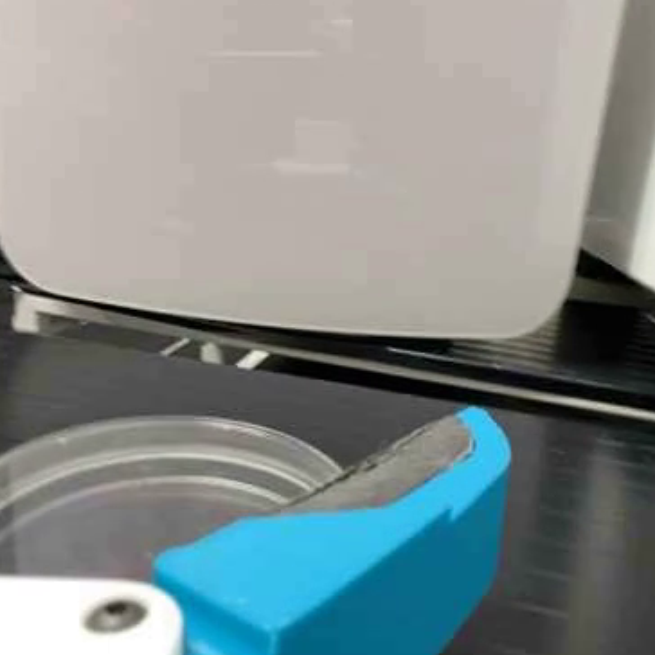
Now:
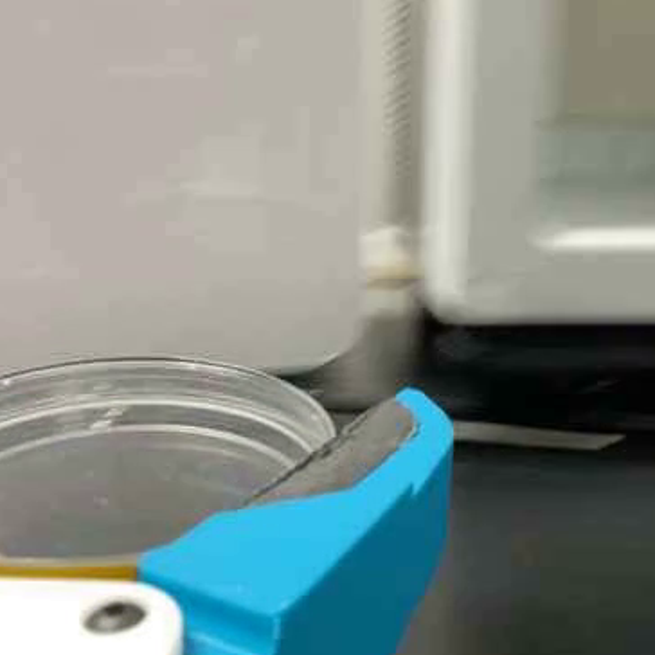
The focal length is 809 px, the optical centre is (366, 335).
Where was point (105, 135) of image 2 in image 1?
[368, 97]
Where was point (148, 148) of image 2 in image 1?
[406, 112]
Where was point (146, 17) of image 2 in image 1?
out of view
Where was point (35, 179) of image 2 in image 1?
[295, 132]
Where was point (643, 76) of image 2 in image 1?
out of view
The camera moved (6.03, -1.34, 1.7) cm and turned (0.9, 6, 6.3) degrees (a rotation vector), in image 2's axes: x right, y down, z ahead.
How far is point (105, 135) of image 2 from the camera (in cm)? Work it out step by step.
In image 1: (368, 97)
Lens distortion: small
With the camera's turn undone = (368, 97) rotated by (-0.9, -6, -6.3) degrees = (258, 115)
Disparity in x = 258 − 105 = 153 px
Pixels from centre = 258 − 366 = -108 px
Depth = (focal length × move right − pixels from centre × move ahead) ÷ disparity = (809 × 6.03 − (-108) × 1.7) ÷ 153 = (4878.27 − (-183.6)) ÷ 153 = 5061.87 ÷ 153 = 33.1 cm
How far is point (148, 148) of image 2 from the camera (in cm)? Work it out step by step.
In image 1: (406, 112)
Lens distortion: small
With the camera's turn undone = (406, 112) rotated by (-0.9, -6, -6.3) degrees = (297, 127)
Disparity in x = 297 − 148 = 149 px
Pixels from centre = 297 − 366 = -69 px
Depth = (focal length × move right − pixels from centre × move ahead) ÷ disparity = (809 × 6.03 − (-69) × 1.7) ÷ 149 = (4878.27 − (-117.3)) ÷ 149 = 4995.57 ÷ 149 = 33.5 cm
